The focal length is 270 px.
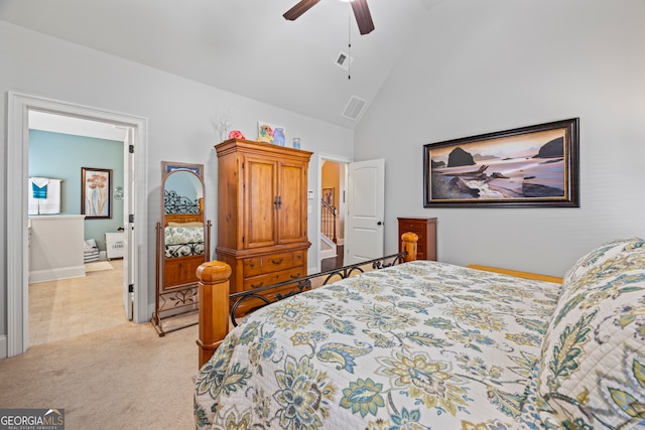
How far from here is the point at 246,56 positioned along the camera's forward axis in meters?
3.12

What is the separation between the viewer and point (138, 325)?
8.95 ft

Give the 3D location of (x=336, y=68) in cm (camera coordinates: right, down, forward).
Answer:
(19, -207, 381)

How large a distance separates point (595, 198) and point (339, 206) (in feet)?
18.9

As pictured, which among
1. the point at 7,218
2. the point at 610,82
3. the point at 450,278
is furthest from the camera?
the point at 610,82

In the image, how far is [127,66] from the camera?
2.68m

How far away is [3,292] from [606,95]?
578 cm

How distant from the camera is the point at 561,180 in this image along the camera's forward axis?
296 centimetres

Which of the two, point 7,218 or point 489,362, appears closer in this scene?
point 489,362

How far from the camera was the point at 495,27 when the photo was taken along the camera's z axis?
3.37 metres

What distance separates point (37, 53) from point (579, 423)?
3783 millimetres

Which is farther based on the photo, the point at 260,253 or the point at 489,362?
the point at 260,253

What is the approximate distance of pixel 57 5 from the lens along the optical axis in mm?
2145

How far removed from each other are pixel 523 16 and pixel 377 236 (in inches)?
132

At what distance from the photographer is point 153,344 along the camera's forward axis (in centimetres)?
236

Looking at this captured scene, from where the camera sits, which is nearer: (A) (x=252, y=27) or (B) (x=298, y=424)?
(B) (x=298, y=424)

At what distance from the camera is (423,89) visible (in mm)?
4012

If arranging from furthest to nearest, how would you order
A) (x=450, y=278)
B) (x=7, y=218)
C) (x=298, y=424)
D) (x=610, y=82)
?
1. (x=610, y=82)
2. (x=7, y=218)
3. (x=450, y=278)
4. (x=298, y=424)

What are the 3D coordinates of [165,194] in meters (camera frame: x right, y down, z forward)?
(-1.66, -0.21, 2.84)

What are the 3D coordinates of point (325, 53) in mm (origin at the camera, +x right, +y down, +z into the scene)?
(33, -2128, 3543)

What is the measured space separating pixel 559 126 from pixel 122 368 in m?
4.73

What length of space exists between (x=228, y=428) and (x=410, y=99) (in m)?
4.46

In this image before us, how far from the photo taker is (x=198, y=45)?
9.23 ft
